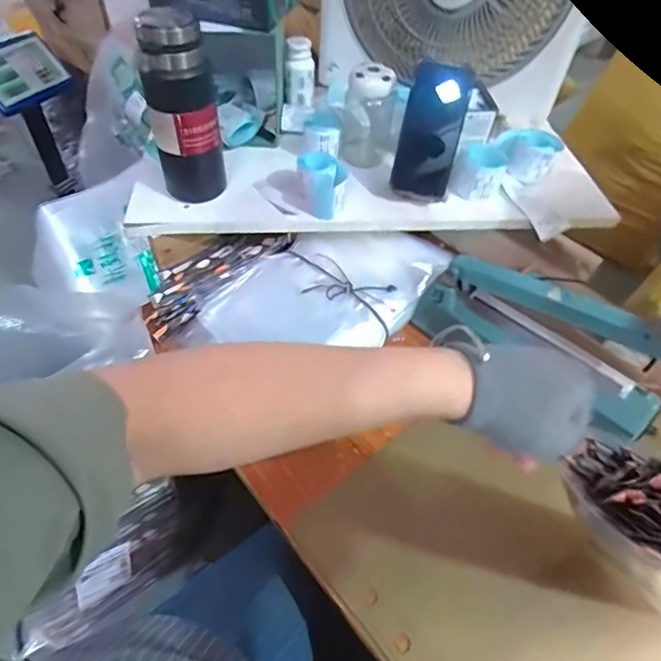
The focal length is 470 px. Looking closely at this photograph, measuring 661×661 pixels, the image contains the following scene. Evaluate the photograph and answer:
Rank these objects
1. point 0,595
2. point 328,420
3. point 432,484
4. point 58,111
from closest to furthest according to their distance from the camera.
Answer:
1. point 0,595
2. point 328,420
3. point 432,484
4. point 58,111

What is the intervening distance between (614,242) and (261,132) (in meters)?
1.183

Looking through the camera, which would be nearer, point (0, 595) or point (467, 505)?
point (0, 595)

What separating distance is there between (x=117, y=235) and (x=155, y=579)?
681 millimetres

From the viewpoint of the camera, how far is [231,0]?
604 mm

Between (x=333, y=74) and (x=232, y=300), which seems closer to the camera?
(x=232, y=300)

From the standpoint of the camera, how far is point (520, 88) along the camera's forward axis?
73.3cm

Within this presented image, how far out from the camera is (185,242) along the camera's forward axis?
2.173ft

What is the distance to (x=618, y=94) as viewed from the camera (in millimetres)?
1240

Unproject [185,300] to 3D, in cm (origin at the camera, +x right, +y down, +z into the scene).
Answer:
(-19.8, -4.1, 64.5)

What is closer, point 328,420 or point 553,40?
point 328,420

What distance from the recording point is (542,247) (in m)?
0.671

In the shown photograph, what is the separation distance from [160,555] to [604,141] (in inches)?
57.94

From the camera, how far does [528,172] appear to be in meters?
0.694

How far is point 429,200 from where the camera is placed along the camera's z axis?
66.8 cm

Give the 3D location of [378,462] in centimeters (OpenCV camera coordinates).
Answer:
(6.1, 16.8, 60.3)

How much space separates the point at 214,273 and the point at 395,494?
0.384 meters

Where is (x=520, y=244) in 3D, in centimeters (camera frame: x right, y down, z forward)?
(27.5, -12.5, 68.5)

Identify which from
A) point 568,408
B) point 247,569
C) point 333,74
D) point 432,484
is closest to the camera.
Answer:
point 568,408

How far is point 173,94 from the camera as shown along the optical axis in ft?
1.791

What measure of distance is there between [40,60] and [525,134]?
1230mm

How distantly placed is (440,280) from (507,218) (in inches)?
5.91

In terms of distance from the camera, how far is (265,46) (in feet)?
2.383
